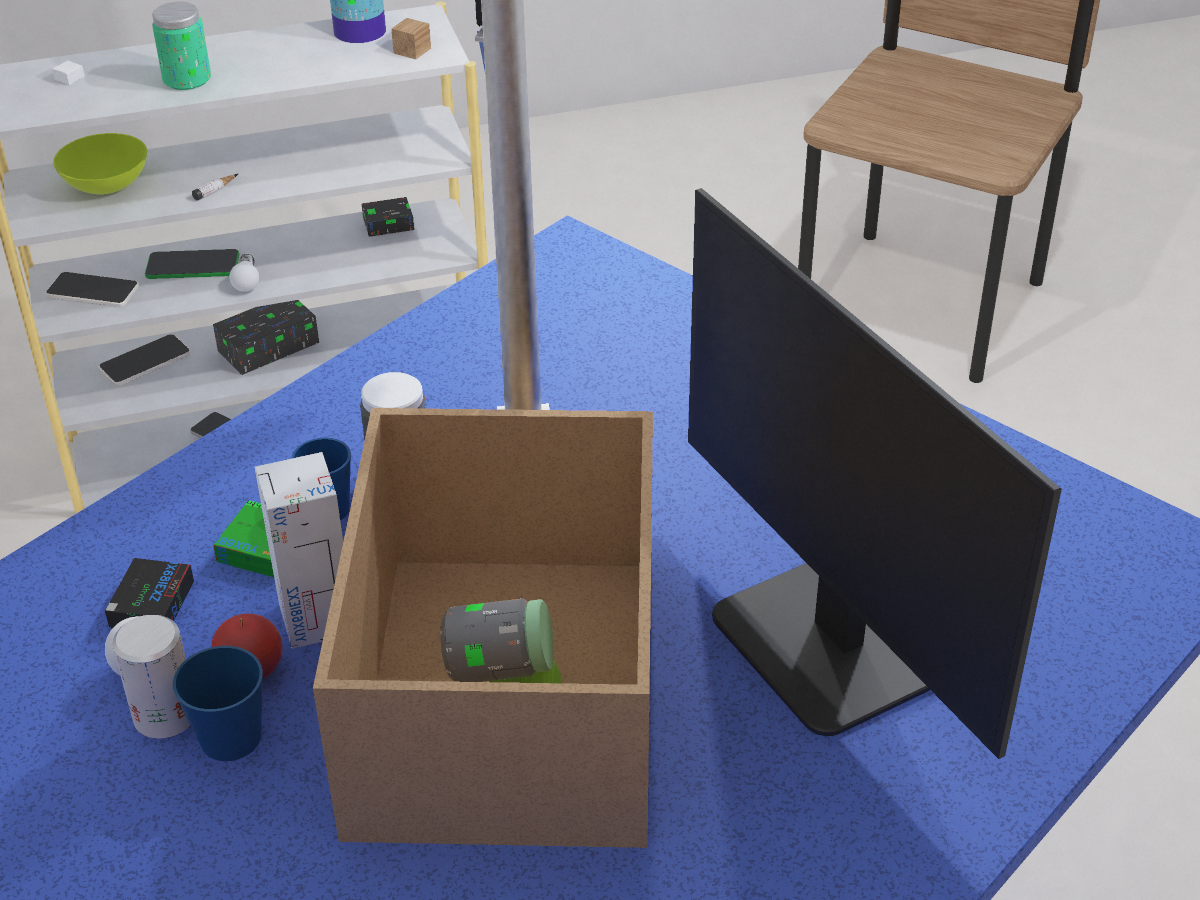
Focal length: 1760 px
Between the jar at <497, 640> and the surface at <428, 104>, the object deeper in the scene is the surface at <428, 104>.
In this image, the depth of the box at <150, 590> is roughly 1.9 m.
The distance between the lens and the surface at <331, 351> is 3.2 m.
